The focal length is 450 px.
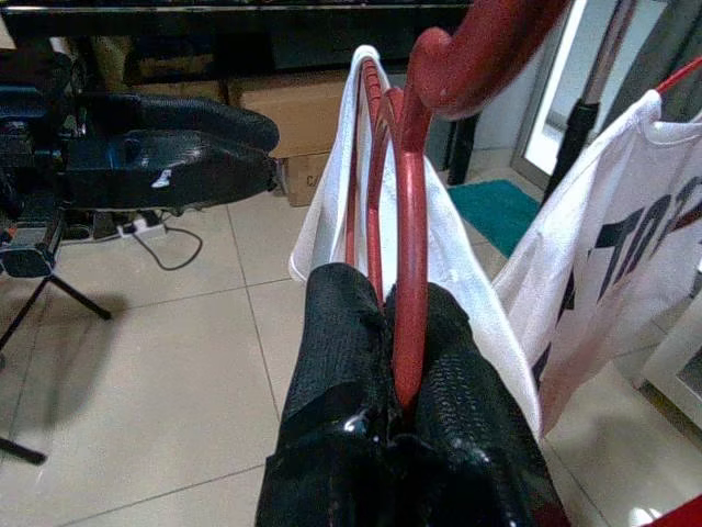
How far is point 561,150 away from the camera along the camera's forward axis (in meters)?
0.60

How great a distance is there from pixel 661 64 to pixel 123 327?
57.52 inches

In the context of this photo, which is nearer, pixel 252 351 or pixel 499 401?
pixel 499 401

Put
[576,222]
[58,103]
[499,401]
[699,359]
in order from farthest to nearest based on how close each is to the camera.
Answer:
1. [699,359]
2. [576,222]
3. [58,103]
4. [499,401]

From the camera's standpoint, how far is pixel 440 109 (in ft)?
0.20

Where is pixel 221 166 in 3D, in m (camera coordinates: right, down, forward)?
(-0.045, -0.033, 0.157)

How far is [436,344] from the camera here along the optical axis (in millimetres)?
67

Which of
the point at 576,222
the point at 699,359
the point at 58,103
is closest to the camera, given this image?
the point at 58,103

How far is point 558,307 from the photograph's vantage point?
42.2 cm

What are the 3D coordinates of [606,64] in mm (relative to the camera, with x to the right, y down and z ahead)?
(296, -227, 509)

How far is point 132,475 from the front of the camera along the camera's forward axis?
86.6 centimetres

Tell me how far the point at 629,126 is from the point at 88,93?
36.9 cm

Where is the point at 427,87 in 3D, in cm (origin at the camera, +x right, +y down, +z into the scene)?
(1.1, -2.4, 6.1)

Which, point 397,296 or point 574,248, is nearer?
point 397,296

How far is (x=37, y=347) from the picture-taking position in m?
1.09

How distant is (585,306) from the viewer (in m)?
0.48

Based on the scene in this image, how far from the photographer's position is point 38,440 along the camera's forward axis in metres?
0.92

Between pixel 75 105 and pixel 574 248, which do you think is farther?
pixel 574 248

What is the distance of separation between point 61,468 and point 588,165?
1.04 metres

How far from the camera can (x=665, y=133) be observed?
0.37 meters

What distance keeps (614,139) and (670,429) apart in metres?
0.95

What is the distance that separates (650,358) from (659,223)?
760mm

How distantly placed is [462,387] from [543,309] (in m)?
0.37
